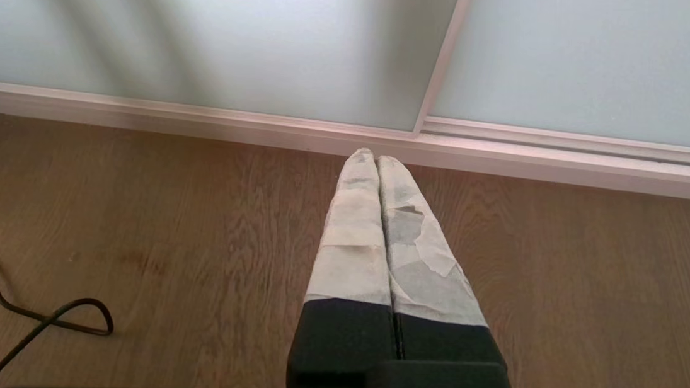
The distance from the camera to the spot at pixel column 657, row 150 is 27.7 inches.
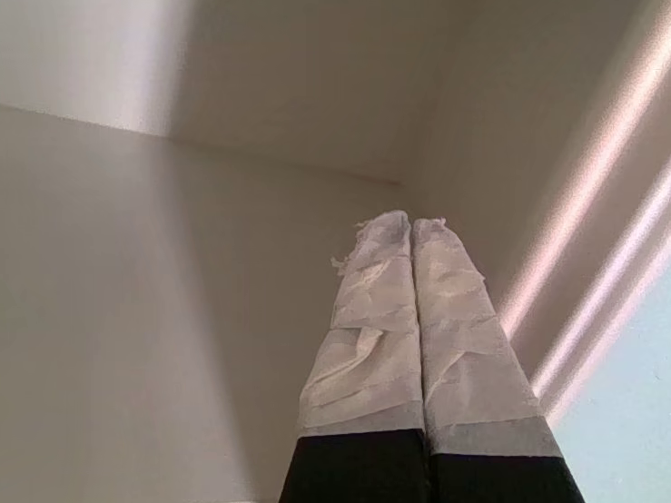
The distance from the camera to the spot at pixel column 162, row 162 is 23.8 inches.
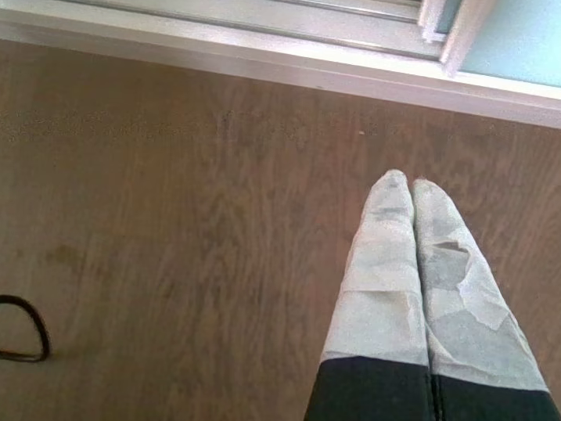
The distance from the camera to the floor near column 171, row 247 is 25.1 inches.
